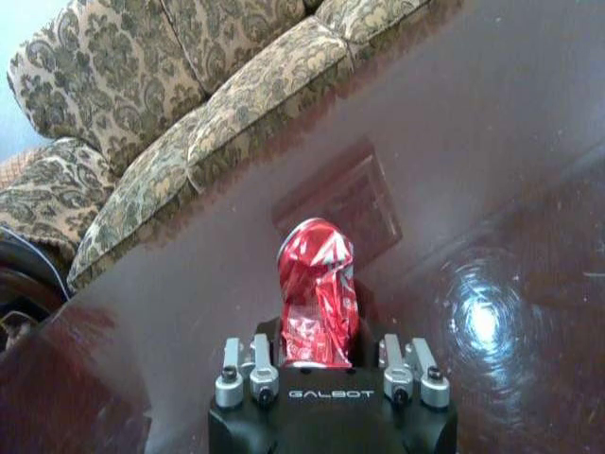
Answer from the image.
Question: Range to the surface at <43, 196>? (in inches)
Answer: around 45.4 inches

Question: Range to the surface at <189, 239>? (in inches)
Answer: around 20.0 inches

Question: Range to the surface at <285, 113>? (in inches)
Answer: around 35.3 inches

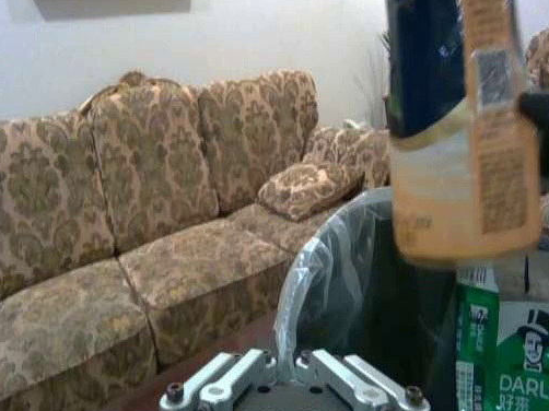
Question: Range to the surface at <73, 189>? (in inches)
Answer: around 60.3 inches

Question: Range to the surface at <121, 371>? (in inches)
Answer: around 43.5 inches

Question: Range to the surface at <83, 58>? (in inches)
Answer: around 71.0 inches

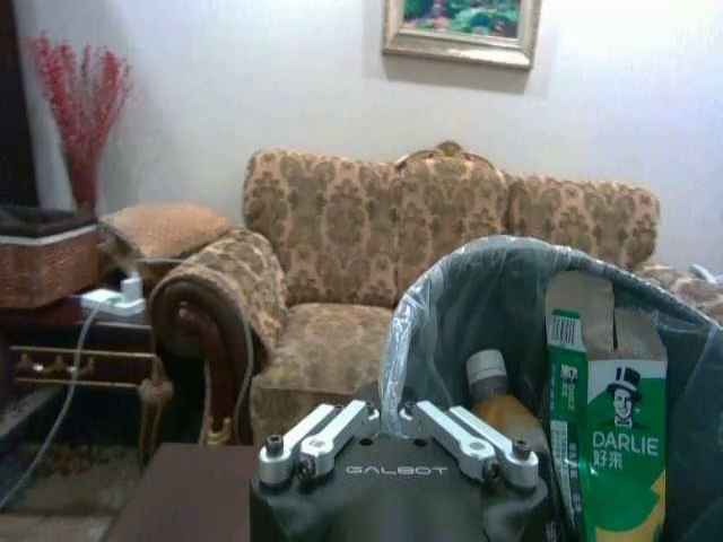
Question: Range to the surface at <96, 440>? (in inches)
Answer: around 54.6 inches

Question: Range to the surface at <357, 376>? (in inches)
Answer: around 48.0 inches

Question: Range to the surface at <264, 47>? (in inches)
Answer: around 74.5 inches

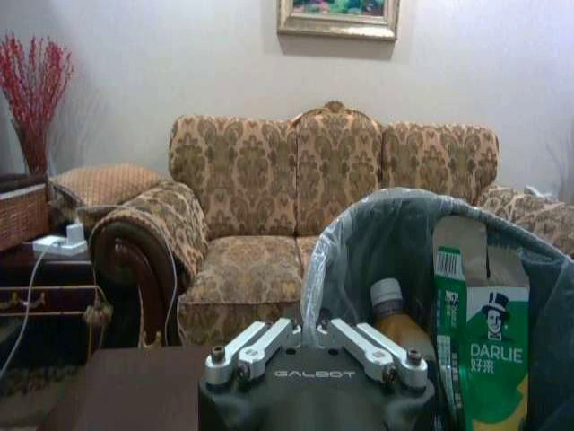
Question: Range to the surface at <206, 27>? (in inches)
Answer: around 73.4 inches

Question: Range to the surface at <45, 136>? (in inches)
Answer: around 68.2 inches

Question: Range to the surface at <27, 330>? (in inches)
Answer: around 49.6 inches

